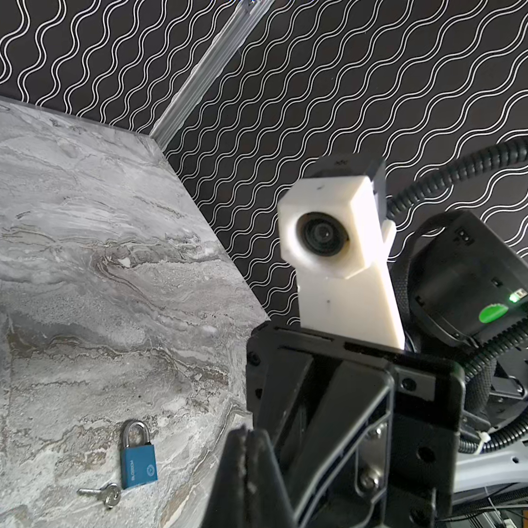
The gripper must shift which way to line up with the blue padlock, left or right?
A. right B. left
B
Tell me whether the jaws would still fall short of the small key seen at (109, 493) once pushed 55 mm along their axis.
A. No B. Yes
B
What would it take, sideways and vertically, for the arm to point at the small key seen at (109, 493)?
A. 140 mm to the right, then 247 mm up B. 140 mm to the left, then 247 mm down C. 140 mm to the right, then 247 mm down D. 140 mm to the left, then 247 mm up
B
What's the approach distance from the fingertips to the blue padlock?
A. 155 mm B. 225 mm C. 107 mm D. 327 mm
A
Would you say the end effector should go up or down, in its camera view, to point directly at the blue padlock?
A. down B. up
A
